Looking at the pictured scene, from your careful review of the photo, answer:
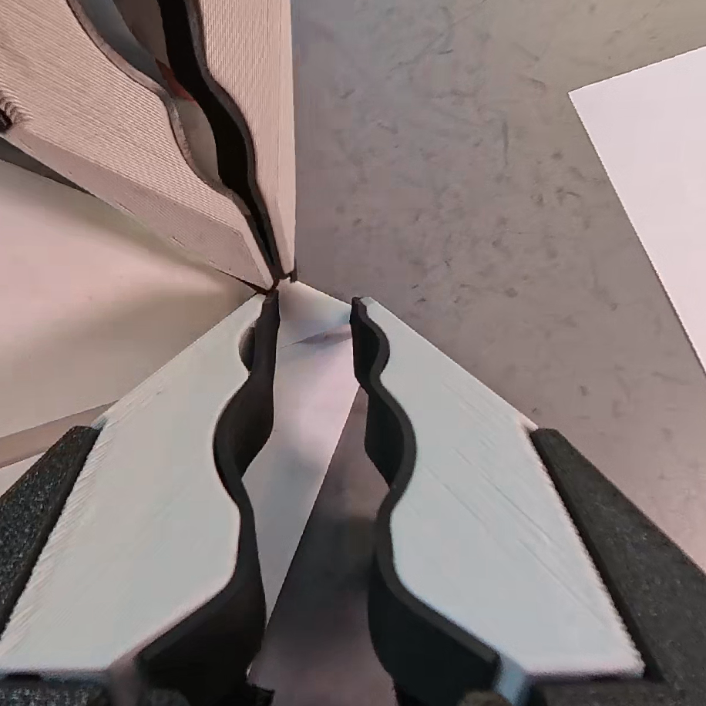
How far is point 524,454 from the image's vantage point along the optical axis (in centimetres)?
9.2

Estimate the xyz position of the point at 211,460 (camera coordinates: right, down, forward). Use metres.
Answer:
(-0.021, 0.016, 0.087)

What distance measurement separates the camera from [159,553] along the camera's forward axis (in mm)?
74

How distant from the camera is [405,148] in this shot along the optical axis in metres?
0.169

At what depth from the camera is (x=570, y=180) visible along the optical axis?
0.569 feet

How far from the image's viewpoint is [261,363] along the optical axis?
0.117 m

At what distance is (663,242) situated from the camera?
0.174 m

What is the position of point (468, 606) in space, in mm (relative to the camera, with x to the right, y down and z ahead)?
(13, 29, 69)

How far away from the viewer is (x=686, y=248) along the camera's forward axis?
0.174m

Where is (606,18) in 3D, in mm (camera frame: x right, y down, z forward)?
(71, -95, 186)

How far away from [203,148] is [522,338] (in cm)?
9.6

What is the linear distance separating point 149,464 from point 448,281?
99 mm

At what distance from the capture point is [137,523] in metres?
0.077

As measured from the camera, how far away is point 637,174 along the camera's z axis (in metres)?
0.177
